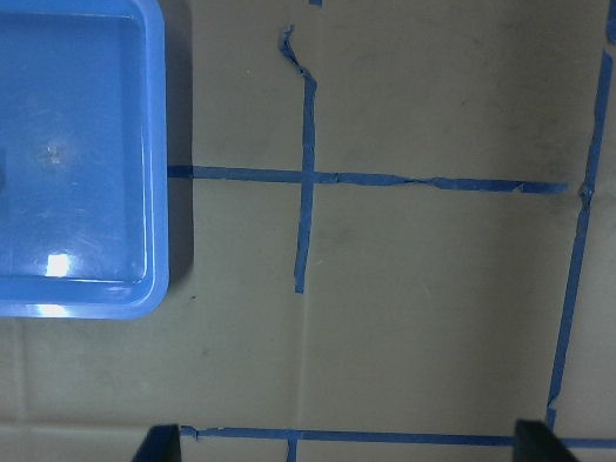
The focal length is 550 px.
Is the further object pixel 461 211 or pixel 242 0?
pixel 461 211

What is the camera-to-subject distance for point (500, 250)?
0.474 m

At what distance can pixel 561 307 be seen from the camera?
486 millimetres

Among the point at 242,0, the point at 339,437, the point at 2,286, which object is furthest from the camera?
the point at 339,437

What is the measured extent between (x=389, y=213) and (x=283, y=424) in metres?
0.218

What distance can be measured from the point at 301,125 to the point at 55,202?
0.215 metres

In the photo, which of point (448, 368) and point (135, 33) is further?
point (448, 368)

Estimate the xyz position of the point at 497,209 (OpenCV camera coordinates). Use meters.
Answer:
(0.161, -0.018, 0.466)

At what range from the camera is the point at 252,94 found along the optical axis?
0.441 meters

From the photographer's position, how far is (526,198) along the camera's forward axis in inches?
18.29

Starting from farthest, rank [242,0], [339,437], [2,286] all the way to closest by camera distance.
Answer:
[339,437] > [2,286] > [242,0]

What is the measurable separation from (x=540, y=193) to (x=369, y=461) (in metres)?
0.289

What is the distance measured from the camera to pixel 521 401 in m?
0.504

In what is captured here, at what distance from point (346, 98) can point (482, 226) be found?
6.26 inches

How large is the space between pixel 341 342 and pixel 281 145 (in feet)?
0.597

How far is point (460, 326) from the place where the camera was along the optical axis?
19.18 inches

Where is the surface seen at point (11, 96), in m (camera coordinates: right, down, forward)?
(-0.238, -0.107, 0.437)

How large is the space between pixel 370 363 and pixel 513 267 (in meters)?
0.151

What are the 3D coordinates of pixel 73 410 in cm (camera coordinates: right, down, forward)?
(-21.4, 16.4, 49.6)

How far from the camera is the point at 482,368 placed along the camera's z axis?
1.628ft

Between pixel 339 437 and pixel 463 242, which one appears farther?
pixel 339 437

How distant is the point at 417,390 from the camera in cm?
50.0

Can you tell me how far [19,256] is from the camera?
18.26 inches
